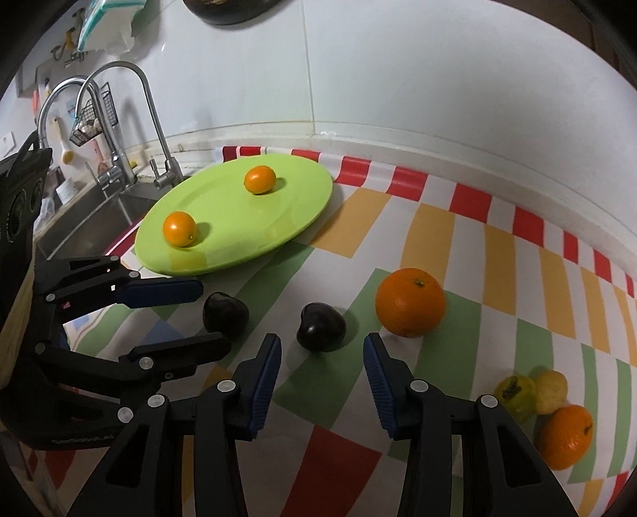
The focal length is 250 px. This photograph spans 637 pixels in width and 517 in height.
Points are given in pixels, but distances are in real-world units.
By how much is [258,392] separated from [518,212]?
0.29 meters

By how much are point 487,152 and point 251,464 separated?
332mm

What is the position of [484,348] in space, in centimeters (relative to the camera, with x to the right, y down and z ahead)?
(10.3, 4.8, 12.6)

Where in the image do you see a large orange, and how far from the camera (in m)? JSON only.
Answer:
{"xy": [410, 302], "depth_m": 0.123}

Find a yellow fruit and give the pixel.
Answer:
[551,391]

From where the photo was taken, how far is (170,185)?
0.33 m

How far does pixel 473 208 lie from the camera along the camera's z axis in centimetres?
21.9

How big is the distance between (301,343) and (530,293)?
0.19 m

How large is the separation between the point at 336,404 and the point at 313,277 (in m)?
0.09

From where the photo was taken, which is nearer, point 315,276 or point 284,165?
point 315,276

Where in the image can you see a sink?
(85, 216)

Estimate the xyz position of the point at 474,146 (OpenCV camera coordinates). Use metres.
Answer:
(0.166, -0.139, 0.203)

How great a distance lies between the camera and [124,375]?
0.07m

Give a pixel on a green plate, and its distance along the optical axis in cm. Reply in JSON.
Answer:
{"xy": [302, 203], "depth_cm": 22.2}

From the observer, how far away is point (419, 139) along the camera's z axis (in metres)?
0.23

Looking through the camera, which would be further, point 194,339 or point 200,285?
point 200,285

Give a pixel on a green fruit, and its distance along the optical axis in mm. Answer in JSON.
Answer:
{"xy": [515, 397], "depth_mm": 83}

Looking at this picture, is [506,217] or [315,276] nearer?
[315,276]

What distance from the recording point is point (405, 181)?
249mm

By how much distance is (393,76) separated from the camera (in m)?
0.19

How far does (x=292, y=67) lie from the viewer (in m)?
0.22

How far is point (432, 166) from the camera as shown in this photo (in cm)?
23.2
